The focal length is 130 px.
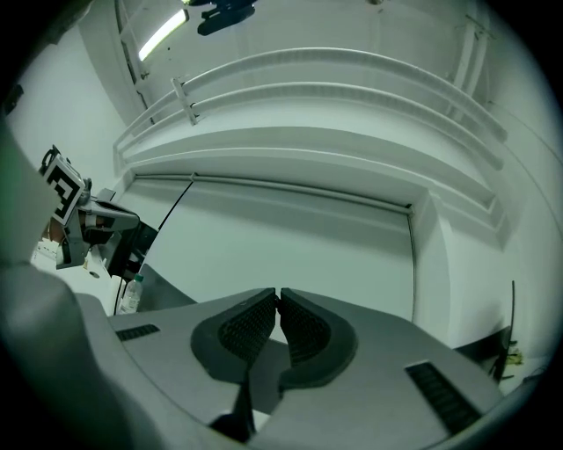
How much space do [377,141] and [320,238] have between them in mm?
688

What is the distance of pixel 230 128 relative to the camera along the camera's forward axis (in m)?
0.868

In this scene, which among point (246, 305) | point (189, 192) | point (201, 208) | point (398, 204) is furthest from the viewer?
point (189, 192)

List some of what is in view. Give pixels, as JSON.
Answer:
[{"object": "dark cord", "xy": [238, 406]}]

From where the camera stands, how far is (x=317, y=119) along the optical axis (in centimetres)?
76.6

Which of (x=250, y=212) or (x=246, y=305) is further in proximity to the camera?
(x=250, y=212)

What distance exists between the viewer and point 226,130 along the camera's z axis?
0.865 metres

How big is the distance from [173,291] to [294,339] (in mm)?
477

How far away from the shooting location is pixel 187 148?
1091mm

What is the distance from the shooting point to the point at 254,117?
2.971 ft

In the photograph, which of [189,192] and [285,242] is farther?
[189,192]

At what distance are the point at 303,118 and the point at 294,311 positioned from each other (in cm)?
108.5

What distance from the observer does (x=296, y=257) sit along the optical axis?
2.096 ft

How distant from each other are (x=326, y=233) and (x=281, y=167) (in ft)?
1.584

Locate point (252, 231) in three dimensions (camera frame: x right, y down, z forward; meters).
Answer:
(-0.162, 0.045, 0.743)

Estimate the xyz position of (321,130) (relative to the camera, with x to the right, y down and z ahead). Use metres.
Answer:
(0.252, -0.575, 0.702)

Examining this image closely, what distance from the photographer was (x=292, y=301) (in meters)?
0.087

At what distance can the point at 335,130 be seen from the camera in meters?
0.674
